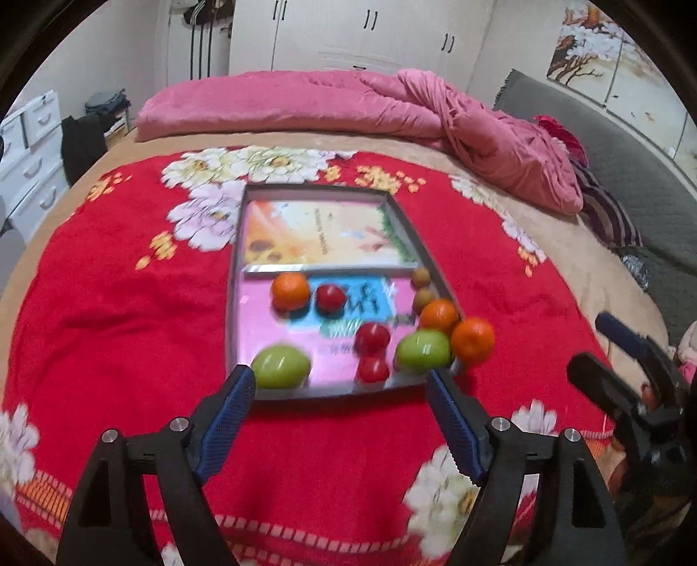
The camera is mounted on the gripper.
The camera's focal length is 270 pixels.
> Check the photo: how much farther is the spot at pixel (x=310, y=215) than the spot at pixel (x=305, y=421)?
15.5 cm
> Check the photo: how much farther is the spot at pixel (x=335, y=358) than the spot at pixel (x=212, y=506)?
10.3 cm
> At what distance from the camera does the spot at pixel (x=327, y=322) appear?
26.3 cm
